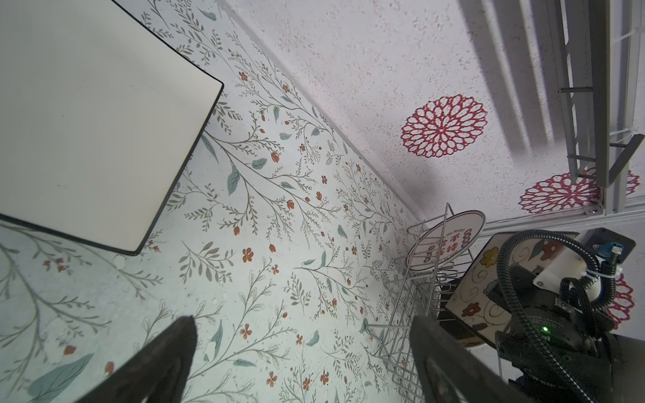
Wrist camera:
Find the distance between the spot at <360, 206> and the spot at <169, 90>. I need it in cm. 39.0 cm.
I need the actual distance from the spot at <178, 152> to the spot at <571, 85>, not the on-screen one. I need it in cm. 51.4 cm.
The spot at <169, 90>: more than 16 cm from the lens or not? Yes.
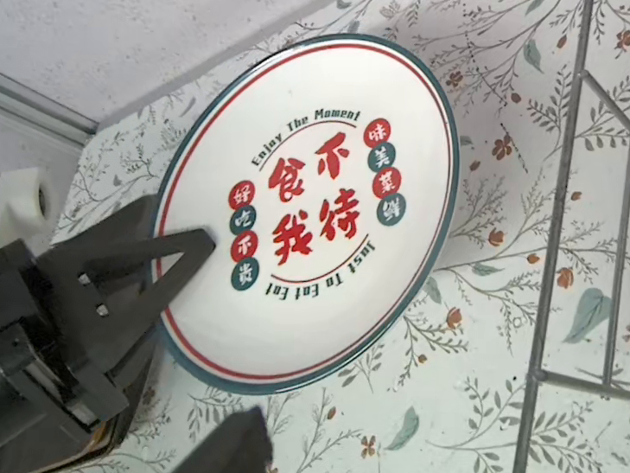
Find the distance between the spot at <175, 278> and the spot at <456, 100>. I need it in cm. 21.7 cm.
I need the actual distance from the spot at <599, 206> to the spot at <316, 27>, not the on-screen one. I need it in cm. 37.7 cm.
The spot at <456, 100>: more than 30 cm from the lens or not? Yes.
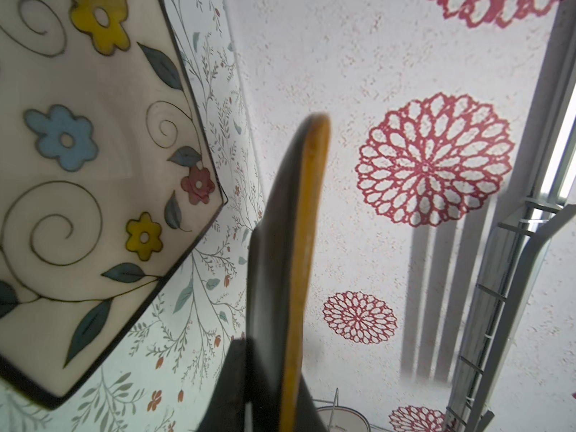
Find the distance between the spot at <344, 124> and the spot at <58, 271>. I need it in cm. 40.8 cm.
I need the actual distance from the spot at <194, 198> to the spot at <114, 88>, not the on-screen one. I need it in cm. 10.9 cm.
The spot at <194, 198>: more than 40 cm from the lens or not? No.
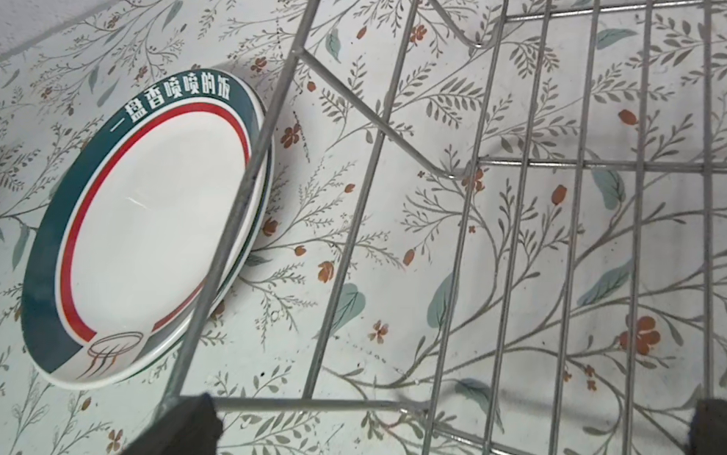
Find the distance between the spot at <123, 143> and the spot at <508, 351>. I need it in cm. 33.2 cm.
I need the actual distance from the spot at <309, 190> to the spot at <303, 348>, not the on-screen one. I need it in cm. 9.0 cm.
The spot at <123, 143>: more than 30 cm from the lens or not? Yes.
